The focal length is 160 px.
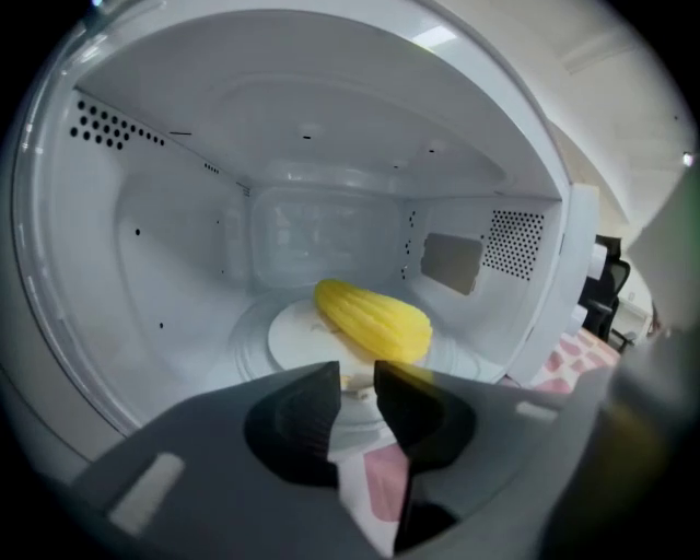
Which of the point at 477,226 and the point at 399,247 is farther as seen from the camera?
the point at 399,247

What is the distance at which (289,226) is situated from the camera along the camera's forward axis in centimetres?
26.6

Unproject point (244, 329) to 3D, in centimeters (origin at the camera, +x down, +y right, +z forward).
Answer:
(5.6, -12.1, 16.2)

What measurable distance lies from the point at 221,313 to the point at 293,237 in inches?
6.59

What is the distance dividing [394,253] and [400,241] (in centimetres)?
2.9

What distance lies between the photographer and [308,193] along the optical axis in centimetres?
25.5

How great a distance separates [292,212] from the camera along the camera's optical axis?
0.26m

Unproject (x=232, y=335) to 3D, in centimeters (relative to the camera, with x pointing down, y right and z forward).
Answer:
(6.0, -12.8, 15.0)

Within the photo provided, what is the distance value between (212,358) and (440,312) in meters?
0.28

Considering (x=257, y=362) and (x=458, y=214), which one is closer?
(x=257, y=362)

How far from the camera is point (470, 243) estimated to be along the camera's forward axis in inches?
7.08

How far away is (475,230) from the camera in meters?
0.17

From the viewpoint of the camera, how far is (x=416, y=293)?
0.939 ft

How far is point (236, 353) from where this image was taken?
0.416 ft

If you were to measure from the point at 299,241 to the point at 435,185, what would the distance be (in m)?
0.23

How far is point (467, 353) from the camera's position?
0.15m

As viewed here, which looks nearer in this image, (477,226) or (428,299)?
(477,226)
